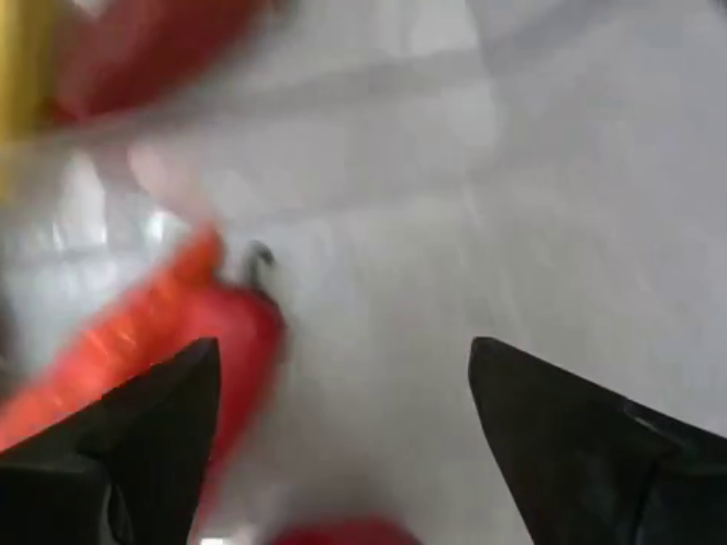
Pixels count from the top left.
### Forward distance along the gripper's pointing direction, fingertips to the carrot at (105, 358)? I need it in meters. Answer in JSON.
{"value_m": 0.041}

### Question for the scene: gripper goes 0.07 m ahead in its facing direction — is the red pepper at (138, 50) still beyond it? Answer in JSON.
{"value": true}

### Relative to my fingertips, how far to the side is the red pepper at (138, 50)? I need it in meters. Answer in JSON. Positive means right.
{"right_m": -0.074}

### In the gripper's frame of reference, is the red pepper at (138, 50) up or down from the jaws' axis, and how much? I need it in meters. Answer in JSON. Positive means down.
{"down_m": -0.074}

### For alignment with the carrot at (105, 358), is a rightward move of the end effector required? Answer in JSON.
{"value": false}

